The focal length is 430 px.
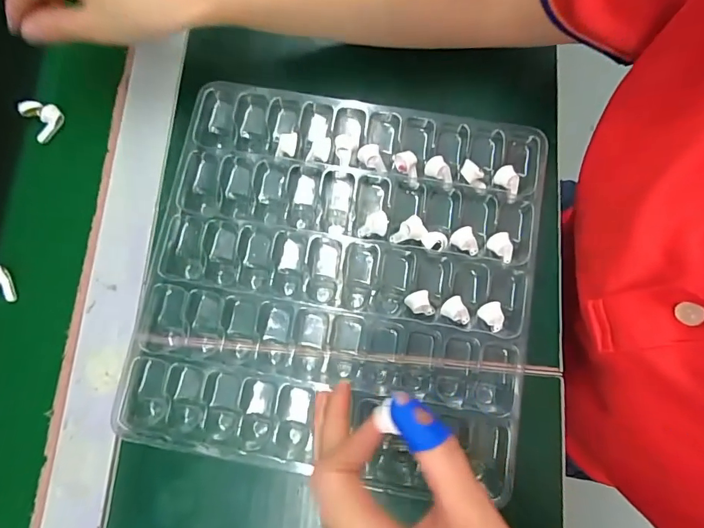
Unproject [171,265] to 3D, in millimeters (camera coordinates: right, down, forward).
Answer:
(-132, 1, 314)

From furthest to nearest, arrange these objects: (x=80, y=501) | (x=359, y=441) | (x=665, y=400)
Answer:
(x=80, y=501) → (x=665, y=400) → (x=359, y=441)

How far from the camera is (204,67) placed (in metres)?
0.34

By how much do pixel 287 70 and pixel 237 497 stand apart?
325mm

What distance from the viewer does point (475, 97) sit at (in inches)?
14.41

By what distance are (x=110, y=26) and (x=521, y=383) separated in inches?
14.12

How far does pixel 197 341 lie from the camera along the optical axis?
30.8cm

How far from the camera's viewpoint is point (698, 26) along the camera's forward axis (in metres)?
0.20

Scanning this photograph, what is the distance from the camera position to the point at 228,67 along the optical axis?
348mm

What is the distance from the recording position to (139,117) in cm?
32.9

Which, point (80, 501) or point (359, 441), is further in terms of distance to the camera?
point (80, 501)

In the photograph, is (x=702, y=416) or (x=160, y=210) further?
(x=160, y=210)

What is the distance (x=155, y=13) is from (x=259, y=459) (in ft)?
0.94

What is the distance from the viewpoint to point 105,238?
0.32 meters

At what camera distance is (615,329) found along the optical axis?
0.23 metres

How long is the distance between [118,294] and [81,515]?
0.15 meters

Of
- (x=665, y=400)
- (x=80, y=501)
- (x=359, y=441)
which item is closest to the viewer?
(x=359, y=441)

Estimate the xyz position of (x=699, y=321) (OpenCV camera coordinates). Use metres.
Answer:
(0.160, 0.026, 0.198)

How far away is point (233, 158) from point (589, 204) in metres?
0.24

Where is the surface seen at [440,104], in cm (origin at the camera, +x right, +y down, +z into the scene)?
(7.7, -13.9, 37.6)

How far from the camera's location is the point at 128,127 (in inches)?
12.91

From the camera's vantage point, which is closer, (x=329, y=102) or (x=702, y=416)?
(x=702, y=416)

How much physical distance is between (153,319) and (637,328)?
30.4 cm
